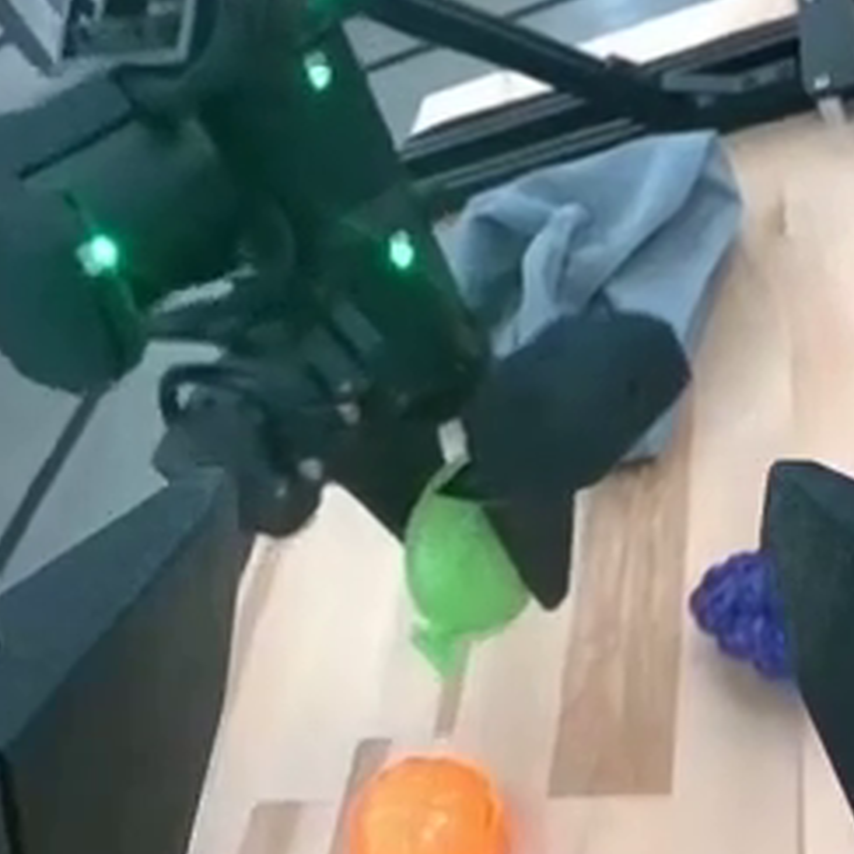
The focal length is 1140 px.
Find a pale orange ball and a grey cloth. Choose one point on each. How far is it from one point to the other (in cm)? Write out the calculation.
Pale orange ball: pixel (428, 831), depth ~ 38.5 cm
Grey cloth: pixel (607, 232), depth ~ 55.2 cm
Offset in the image plane ~ 23.3 cm
Depth offset = 55.2 - 38.5 = 16.7 cm
Straight-line distance = sqrt(offset in the image plane**2 + depth offset**2) = sqrt(23.3**2 + 16.7**2) = 28.7 cm
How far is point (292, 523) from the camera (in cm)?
32.3
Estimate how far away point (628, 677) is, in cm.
43.0
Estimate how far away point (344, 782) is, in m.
0.456
